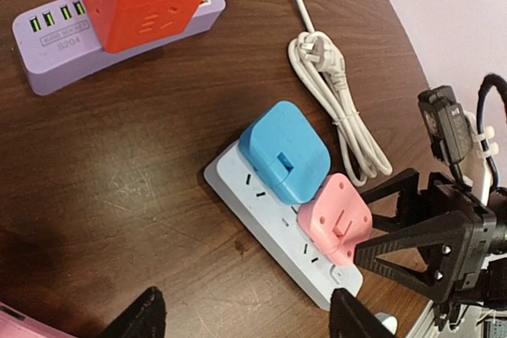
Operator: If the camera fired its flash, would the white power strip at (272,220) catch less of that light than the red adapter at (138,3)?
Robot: yes
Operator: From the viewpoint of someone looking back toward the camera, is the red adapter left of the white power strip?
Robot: no
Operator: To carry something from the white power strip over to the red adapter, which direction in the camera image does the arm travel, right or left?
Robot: left
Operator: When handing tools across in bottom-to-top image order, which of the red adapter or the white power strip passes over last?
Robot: the red adapter
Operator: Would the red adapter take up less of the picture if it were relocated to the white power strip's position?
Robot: yes
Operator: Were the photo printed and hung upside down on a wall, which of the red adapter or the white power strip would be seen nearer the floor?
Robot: the red adapter
